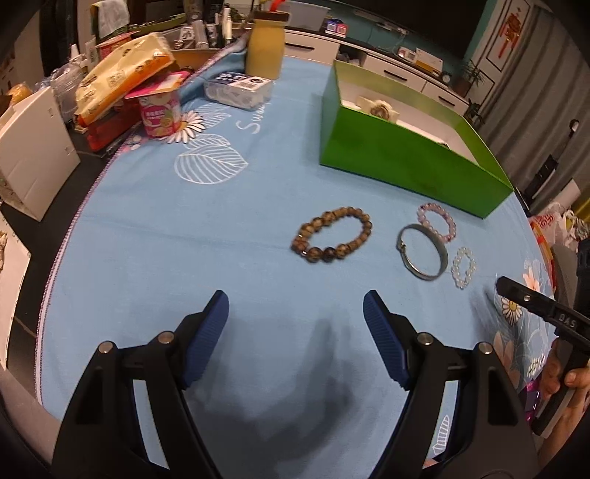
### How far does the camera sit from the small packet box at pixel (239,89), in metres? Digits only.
0.252

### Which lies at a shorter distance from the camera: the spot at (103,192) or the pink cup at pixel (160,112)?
spot at (103,192)

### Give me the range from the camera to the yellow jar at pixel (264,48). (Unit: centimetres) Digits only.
29.4

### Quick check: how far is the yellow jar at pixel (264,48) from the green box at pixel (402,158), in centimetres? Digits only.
30.6

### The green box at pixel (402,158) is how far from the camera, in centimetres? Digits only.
21.0

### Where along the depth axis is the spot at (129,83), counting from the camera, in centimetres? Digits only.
15.0

